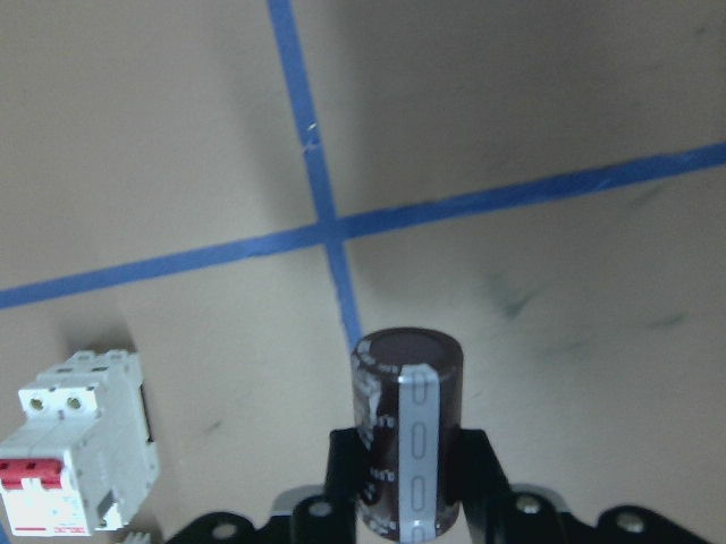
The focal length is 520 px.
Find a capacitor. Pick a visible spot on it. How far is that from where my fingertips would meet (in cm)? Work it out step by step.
Where the fingertips would meet: at (406, 462), depth ≈ 16.0 cm
Capacitor: at (406, 368), depth ≈ 13.5 cm
Forward = object depth − fingertip depth = 13.5 − 16.0 = -2.5 cm
Right of the fingertips ≈ -0.2 cm
Down from the fingertips ≈ -3.3 cm
Distance = √(forward² + right² + down²) = √((-2.5)² + (-0.2)² + (-3.3)²) = 4.1 cm
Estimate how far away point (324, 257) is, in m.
0.258
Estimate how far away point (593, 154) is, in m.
0.238
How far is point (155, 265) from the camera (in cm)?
26.4
